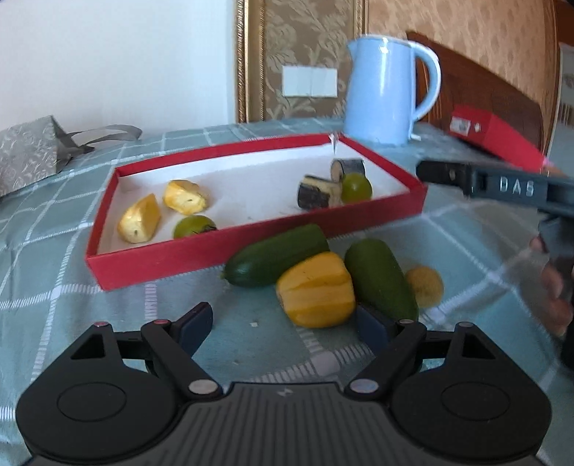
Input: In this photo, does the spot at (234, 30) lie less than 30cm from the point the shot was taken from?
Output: nope
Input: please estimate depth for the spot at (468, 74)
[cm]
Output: 87.9cm
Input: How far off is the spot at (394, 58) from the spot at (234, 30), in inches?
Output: 15.7in
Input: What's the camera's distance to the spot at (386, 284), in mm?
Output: 154mm
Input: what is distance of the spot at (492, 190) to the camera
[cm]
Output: 13.5cm
